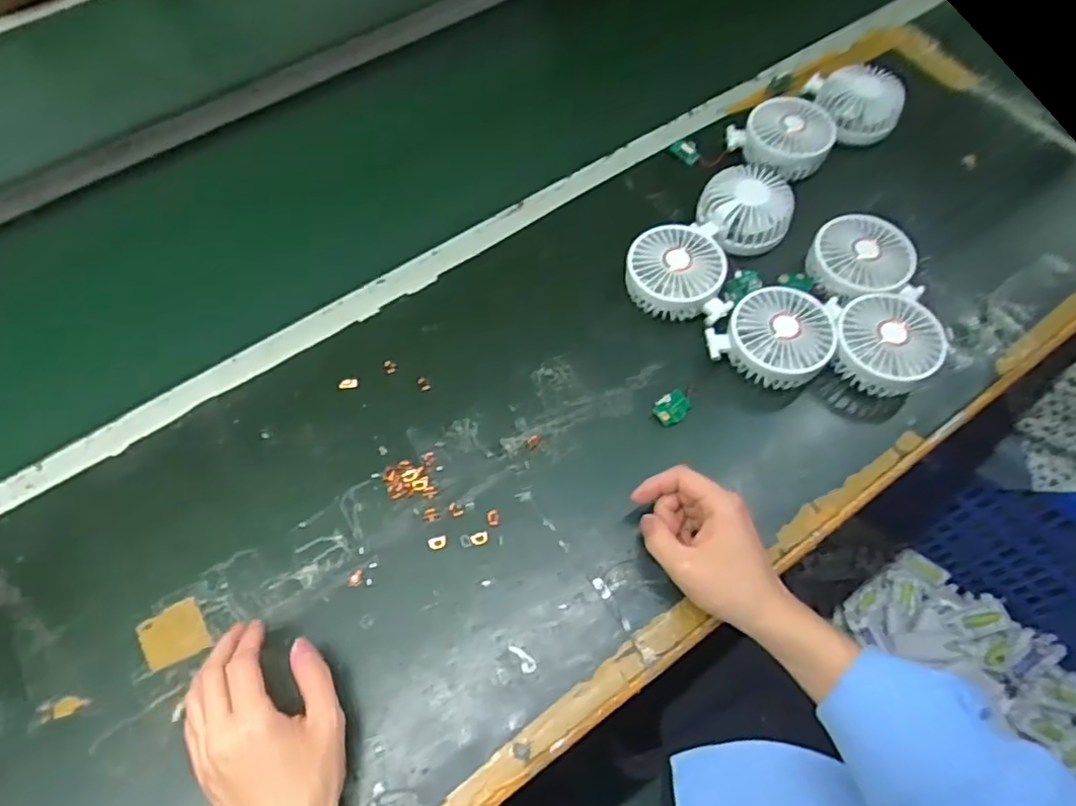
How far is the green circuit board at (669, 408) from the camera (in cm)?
55.9
